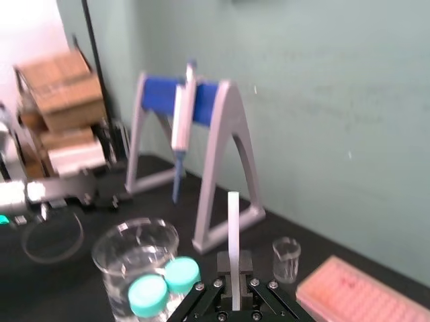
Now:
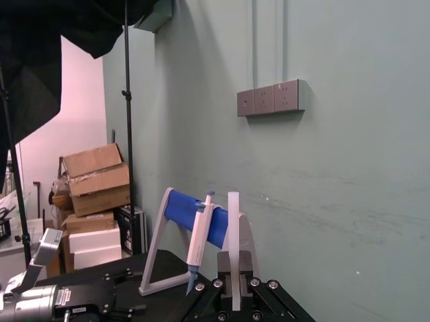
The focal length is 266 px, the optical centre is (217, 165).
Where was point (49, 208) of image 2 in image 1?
[21, 131]
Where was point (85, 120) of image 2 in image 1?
[37, 25]
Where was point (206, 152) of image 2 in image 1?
[184, 45]
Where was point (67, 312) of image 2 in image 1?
[44, 206]
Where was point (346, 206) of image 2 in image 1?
[344, 85]
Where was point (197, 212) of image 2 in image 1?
[178, 88]
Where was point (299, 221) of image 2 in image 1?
[291, 109]
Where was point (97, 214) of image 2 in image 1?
[75, 132]
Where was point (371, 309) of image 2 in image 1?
[360, 187]
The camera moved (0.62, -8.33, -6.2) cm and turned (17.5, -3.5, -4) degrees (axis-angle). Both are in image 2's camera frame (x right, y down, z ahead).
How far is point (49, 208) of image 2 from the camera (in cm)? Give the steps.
In image 1: (21, 131)
Lens distortion: small
Without the rotation = (21, 131) rotated by (-17.5, 3.5, 4) degrees = (45, 200)
Shift in y = 200 - 208 = -8 px, too small to triangulate
Depth ≈ 234.3 cm
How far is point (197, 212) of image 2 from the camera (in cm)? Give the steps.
In image 1: (178, 88)
Lens distortion: small
Without the rotation = (178, 88) rotated by (-17.5, 3.5, 4) degrees = (198, 170)
Shift in y = 170 - 212 = -42 px
Pixels from centre = 170 - 165 = 5 px
Depth = (focal length · move down - pixels from centre · move ahead) / shift = (266 · (-8.33) - 5 · (-6.2)) / (-42) = (-2215.78 - (-31)) / (-42) = -2184.78 / (-42) = 52.0 cm
